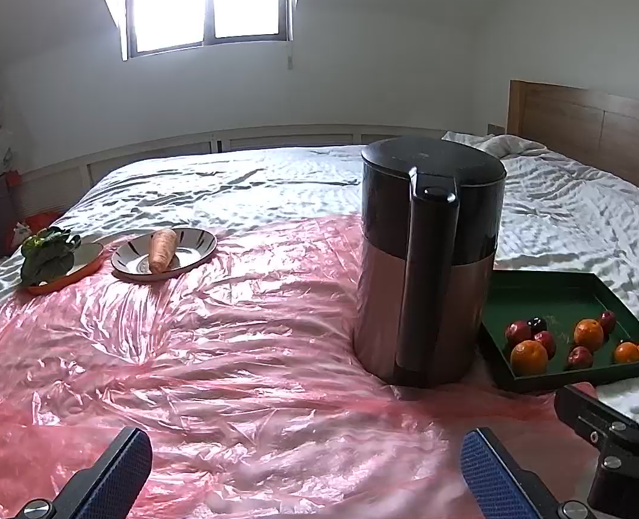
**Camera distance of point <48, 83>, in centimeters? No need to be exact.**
157

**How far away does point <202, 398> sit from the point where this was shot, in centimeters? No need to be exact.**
31

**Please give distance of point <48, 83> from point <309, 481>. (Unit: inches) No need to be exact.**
96

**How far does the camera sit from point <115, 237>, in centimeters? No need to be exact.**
68

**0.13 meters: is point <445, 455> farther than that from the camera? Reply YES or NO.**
YES

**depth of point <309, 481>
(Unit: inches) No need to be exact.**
9

